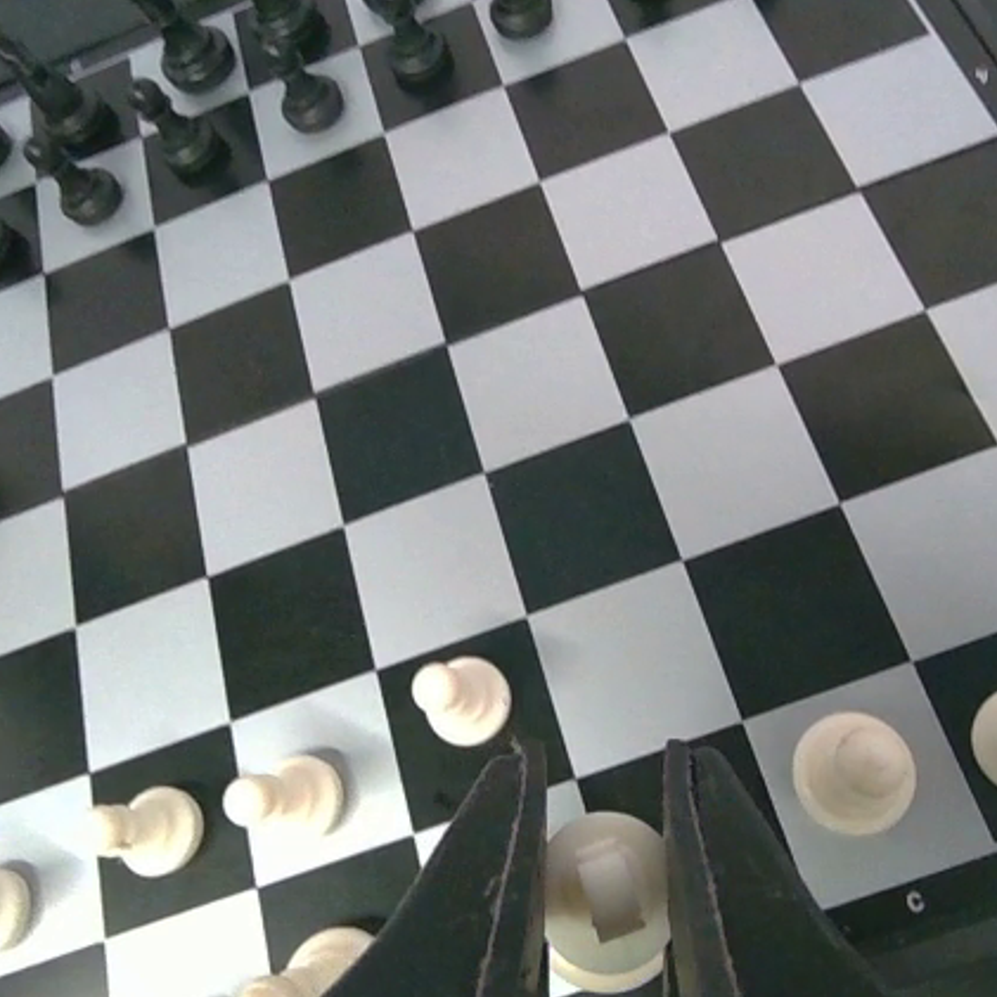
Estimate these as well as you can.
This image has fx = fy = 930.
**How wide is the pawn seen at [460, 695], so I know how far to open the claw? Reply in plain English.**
The pawn seen at [460, 695] has a width of 1.5 centimeters.

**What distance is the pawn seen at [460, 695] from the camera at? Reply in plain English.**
The image puts the pawn seen at [460, 695] at a depth of 16.3 centimeters.

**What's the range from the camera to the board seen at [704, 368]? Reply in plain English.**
From where the picture was taken, the board seen at [704, 368] is about 19.0 centimeters away.

